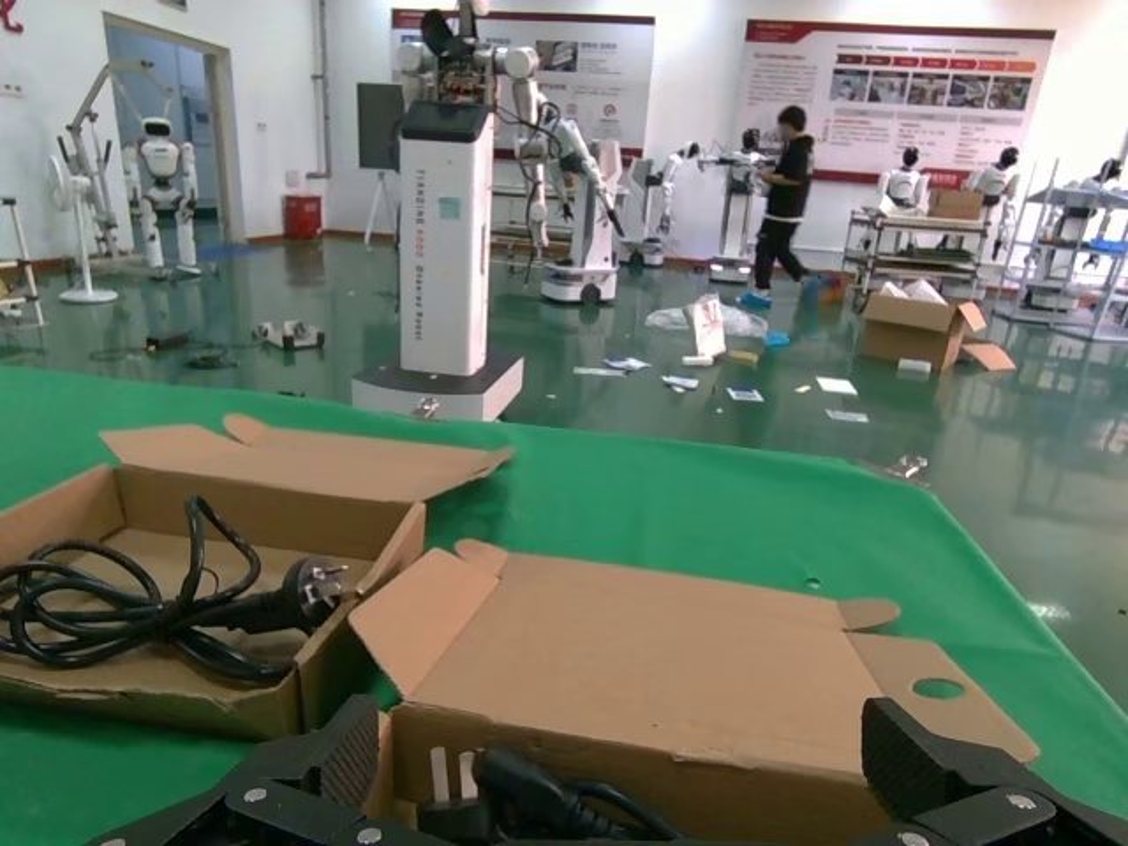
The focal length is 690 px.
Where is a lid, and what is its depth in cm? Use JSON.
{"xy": [323, 474], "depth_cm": 56.3}
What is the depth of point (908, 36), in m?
5.883
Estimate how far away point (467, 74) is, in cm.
250.5
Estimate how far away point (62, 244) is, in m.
5.165
